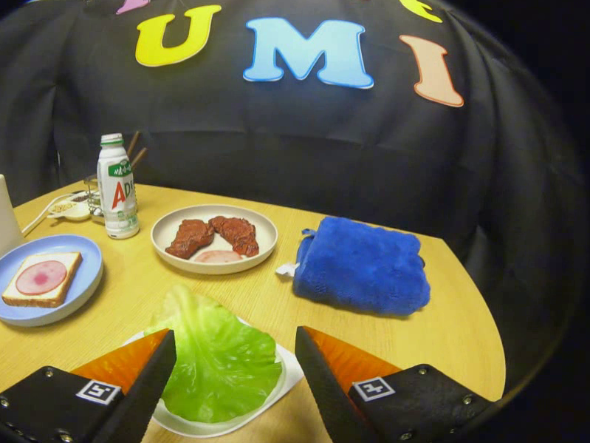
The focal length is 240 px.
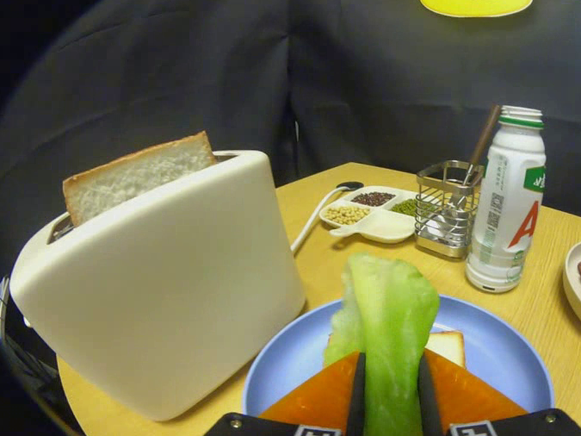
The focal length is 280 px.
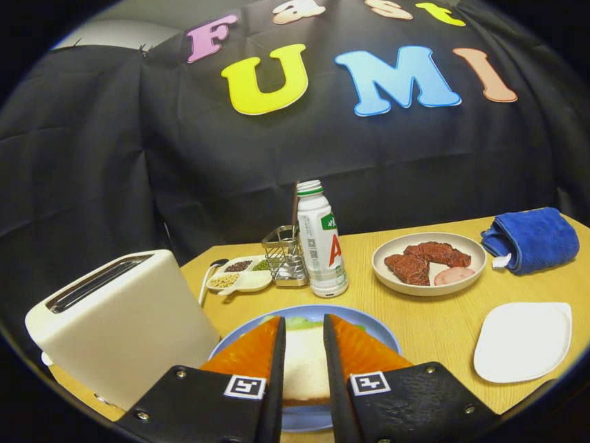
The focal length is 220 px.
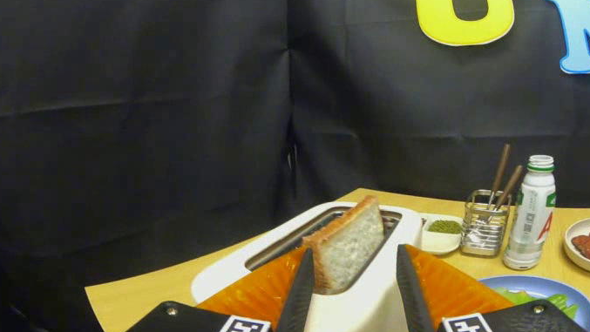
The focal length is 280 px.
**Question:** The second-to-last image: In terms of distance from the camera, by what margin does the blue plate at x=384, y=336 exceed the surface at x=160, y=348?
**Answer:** 45 mm

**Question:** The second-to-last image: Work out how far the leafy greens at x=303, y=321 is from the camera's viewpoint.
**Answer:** 258 mm

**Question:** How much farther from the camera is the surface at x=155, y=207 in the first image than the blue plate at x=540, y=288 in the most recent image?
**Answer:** 265 mm

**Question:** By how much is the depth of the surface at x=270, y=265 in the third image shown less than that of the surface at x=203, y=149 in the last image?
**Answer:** 347 mm

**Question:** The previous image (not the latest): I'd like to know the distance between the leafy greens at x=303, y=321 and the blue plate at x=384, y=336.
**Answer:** 107 mm

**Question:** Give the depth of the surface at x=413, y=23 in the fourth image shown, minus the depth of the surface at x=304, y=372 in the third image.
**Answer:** 446 mm

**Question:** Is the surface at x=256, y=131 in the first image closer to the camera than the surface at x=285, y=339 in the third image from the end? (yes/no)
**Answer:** no

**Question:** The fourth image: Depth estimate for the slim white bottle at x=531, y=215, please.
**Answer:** 274 mm

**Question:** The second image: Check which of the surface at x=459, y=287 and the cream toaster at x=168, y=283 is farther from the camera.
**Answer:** the surface at x=459, y=287

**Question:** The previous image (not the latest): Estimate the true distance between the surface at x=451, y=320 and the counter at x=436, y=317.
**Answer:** 24 mm

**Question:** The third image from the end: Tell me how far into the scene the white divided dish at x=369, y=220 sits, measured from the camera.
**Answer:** 374 mm

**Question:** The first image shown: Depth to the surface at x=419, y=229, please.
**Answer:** 658 mm

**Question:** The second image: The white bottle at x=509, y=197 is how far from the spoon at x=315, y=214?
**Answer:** 273 mm

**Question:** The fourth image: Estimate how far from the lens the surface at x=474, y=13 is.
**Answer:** 502 mm

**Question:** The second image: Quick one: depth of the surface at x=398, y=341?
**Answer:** 116 mm

